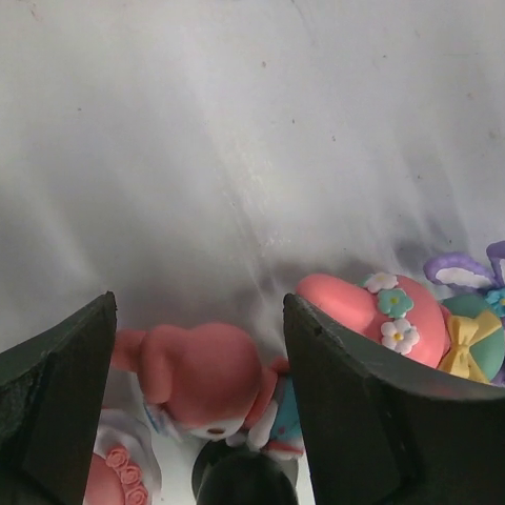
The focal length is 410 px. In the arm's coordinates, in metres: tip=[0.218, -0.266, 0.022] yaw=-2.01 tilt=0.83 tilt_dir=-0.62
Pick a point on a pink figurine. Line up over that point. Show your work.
Pink figurine: at (206, 386)
Spot straight below the gripper: (191, 298)
Gap right in the image ≈ -0.002 m
Gap up in the image ≈ -0.022 m
Image right, in the arm's axes = (cos(yaw), sin(yaw)) = (cos(-2.01), sin(-2.01)) = (-0.425, -0.905)
Image up, in the arm's axes = (-sin(yaw), cos(yaw)) = (0.905, -0.425)
Move = gap right × image right + gap up × image up = -0.002 × (-0.425, -0.905) + (-0.022) × (0.905, -0.425) = (-0.019, 0.011) m
New position = tip + move = (0.218, -0.266) + (-0.019, 0.011) = (0.199, -0.255) m
Distance to move = √((-0.019)² + 0.011²) = 0.022 m
Lined up to begin with (within 0.02 m)? 0.022 ≥ 0.02, so no
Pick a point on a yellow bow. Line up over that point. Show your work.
Yellow bow: at (466, 330)
Spot straight below the gripper: (191, 298)
Gap right in the image ≈ 0.097 m
Gap up in the image ≈ -0.011 m
Image right, in the arm's axes = (cos(yaw), sin(yaw)) = (cos(-2.01), sin(-2.01)) = (-0.425, -0.905)
Image up, in the arm's axes = (-sin(yaw), cos(yaw)) = (0.905, -0.425)
Move = gap right × image right + gap up × image up = 0.097 × (-0.425, -0.905) + (-0.011) × (0.905, -0.425) = (-0.051, -0.083) m
New position = tip + move = (0.218, -0.266) + (-0.051, -0.083) = (0.167, -0.349) m
Distance to move = √((-0.051)² + (-0.083)²) = 0.097 m
Lined up to begin with (within 0.02 m)? 0.097 ≥ 0.02, so no
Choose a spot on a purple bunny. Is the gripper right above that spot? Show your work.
Purple bunny: at (504, 286)
Spot straight below the gripper: (191, 298)
Gap right in the image ≈ 0.121 m
Gap up in the image ≈ 0.004 m
Image right, in the arm's axes = (cos(yaw), sin(yaw)) = (cos(-2.01), sin(-2.01)) = (-0.425, -0.905)
Image up, in the arm's axes = (-sin(yaw), cos(yaw)) = (0.905, -0.425)
Move = gap right × image right + gap up × image up = 0.121 × (-0.425, -0.905) + 0.004 × (0.905, -0.425) = (-0.048, -0.111) m
New position = tip + move = (0.218, -0.266) + (-0.048, -0.111) = (0.170, -0.377) m
Distance to move = √((-0.048)² + (-0.111)²) = 0.121 m
Lined up (within 0.02 m)? 0.121 ≥ 0.02, so no
